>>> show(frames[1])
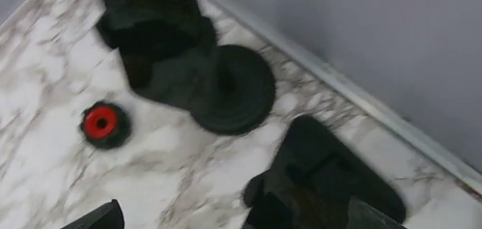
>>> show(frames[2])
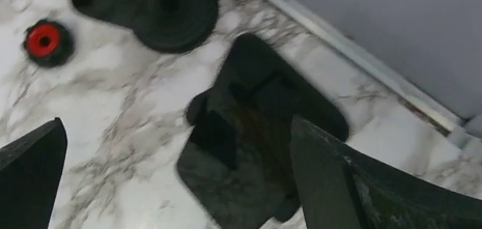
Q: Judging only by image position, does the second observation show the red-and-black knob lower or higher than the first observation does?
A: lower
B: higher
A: B: higher
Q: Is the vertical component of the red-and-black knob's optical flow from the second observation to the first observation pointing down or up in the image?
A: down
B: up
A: A: down
